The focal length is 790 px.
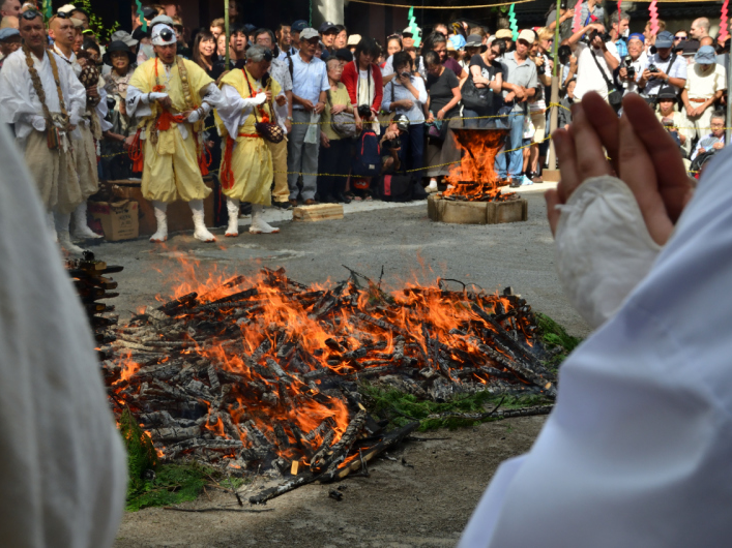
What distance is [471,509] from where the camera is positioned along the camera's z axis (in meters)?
3.18

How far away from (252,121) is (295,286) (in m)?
4.13

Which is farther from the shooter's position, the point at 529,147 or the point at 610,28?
the point at 610,28

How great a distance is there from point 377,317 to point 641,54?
1083 centimetres

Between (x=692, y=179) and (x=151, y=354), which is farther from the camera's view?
(x=151, y=354)

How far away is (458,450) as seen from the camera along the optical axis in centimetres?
374

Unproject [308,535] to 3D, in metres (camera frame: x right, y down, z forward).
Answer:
(-0.22, 0.98, 2.95)

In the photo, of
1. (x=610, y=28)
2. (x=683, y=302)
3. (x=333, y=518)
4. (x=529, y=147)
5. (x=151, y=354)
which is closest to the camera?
(x=683, y=302)

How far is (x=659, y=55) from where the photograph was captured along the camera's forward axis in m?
13.5

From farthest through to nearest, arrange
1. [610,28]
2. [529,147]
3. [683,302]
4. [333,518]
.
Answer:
[610,28]
[529,147]
[333,518]
[683,302]

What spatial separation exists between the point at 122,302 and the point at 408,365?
107 inches

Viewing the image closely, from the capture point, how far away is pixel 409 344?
185 inches

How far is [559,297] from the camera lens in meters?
6.50

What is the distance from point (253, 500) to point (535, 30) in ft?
49.6

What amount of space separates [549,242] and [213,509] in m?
6.68

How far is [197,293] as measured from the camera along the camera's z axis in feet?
18.5

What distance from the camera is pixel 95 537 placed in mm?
731

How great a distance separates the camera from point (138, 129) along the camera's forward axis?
8.85 m

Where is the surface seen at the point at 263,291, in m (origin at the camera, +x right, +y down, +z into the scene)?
(-0.70, 0.12, 5.40)

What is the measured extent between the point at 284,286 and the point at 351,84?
6.81 metres

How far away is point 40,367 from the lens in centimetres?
65

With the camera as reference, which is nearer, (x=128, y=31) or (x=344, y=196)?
(x=344, y=196)

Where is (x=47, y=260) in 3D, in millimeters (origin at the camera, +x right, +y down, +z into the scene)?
(-270, -12, 666)
